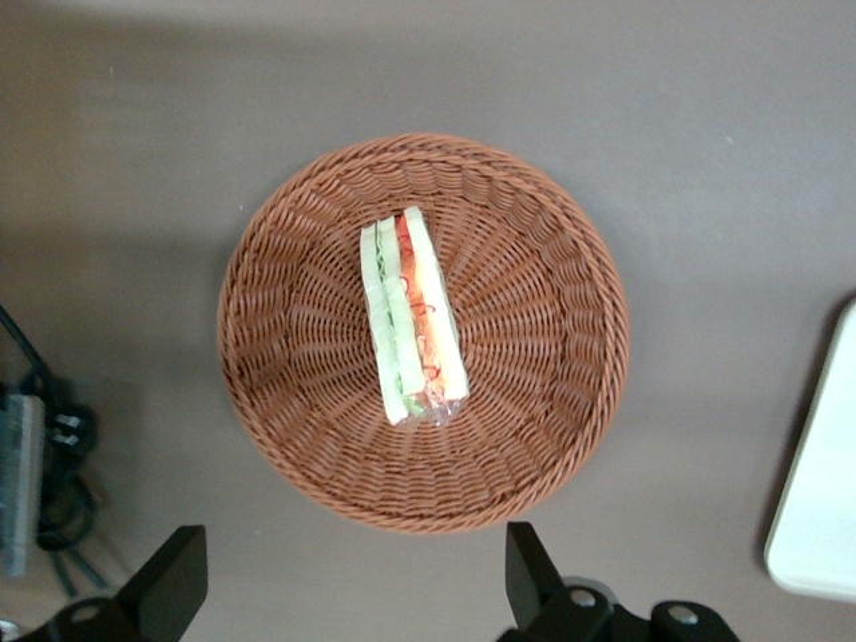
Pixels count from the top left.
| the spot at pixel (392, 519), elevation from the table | 2 in |
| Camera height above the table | 16 in |
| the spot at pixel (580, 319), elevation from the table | 1 in |
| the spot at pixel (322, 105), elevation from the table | 0 in |
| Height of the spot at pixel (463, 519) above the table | 2 in |
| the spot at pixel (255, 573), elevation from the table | 0 in |
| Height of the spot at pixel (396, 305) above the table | 4 in |
